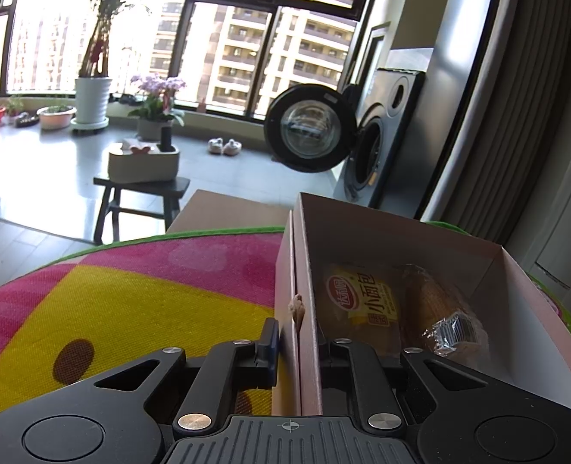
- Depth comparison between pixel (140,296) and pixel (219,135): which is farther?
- Pixel (219,135)
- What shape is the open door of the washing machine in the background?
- The open door is round.
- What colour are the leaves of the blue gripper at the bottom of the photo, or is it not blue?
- It's not blue; the gripper is black.
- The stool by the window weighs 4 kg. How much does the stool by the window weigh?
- 4 kg
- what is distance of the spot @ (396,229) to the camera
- 23.5 cm
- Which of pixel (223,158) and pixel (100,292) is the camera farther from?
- Pixel (223,158)
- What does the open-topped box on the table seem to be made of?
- Cardboard
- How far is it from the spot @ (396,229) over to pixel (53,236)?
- 119.8 cm
